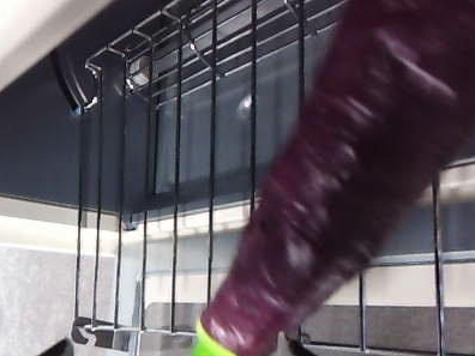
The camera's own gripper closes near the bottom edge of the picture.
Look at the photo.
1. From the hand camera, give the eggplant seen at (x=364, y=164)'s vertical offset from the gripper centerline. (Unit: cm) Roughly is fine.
4 up
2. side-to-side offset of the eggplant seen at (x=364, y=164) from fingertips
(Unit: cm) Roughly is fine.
4 right
